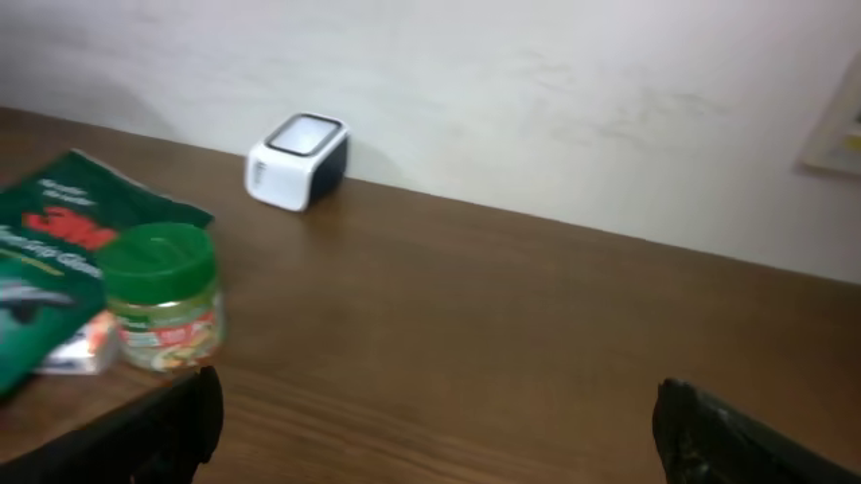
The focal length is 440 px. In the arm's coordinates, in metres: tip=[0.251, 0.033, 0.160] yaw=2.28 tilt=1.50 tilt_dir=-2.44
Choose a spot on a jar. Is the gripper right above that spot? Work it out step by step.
Jar: at (156, 261)
Spot straight below the gripper: below the picture
Offset right in the picture: about -0.162 m
Offset up in the picture: about 0.166 m
Picture right, in the arm's axes = (cos(yaw), sin(yaw)) = (cos(2.28), sin(2.28)) = (-0.651, 0.759)
Picture up, in the arm's axes = (-sin(yaw), cos(yaw)) = (-0.759, -0.651)
Move = offset right * picture right + offset up * picture up = -0.162 * (-0.651, 0.759) + 0.166 * (-0.759, -0.651) = (-0.021, -0.231) m
Goal = tip + move = (0.251, 0.033) + (-0.021, -0.231) = (0.230, -0.198) m
Length of the move = sqrt((-0.021)^2 + (-0.231)^2) = 0.232 m
Lined up (within 0.02 m)? 0.232 >= 0.02, so no
